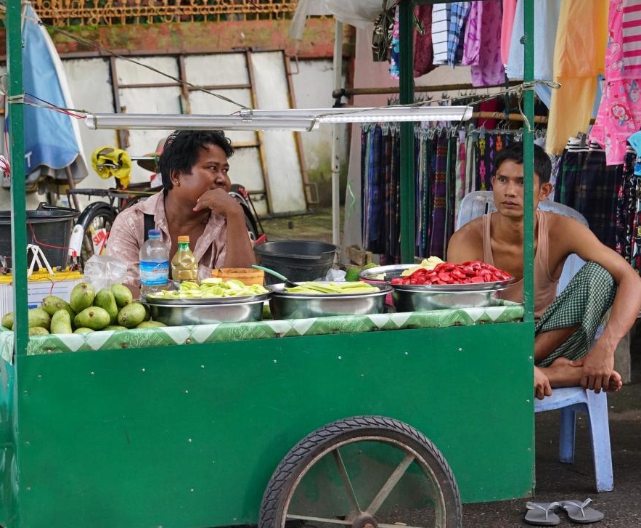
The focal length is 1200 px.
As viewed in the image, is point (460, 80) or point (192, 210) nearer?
point (192, 210)

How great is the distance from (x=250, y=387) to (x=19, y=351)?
0.68 meters

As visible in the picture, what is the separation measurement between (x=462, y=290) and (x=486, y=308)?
9 centimetres

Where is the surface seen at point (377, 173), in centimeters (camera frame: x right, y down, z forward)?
(36, -57, 761)

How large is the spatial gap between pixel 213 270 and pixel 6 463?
1.01 m

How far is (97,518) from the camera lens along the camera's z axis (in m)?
3.45

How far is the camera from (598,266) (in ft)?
15.9

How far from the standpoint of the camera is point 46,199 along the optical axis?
943 cm

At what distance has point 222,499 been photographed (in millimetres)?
3554

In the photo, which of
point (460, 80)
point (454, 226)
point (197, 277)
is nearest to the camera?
point (197, 277)

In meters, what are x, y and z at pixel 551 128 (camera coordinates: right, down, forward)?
(1.12, -0.65, 5.83)

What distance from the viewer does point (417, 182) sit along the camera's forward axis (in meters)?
7.39

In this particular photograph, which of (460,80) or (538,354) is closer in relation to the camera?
(538,354)

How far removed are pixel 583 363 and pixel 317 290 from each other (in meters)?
1.47

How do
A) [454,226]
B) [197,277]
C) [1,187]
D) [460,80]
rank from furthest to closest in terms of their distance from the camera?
[1,187]
[460,80]
[454,226]
[197,277]

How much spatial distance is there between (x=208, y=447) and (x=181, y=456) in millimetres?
83

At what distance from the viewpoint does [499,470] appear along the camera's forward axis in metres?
3.82

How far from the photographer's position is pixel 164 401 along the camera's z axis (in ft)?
11.4

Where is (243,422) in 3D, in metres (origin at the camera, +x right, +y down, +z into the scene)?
(-0.23, 0.47, 3.56)

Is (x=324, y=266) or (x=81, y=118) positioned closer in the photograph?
(x=81, y=118)

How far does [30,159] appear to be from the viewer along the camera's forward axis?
8.80 m

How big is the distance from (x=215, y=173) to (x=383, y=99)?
14.5 feet

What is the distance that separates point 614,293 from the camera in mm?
4866
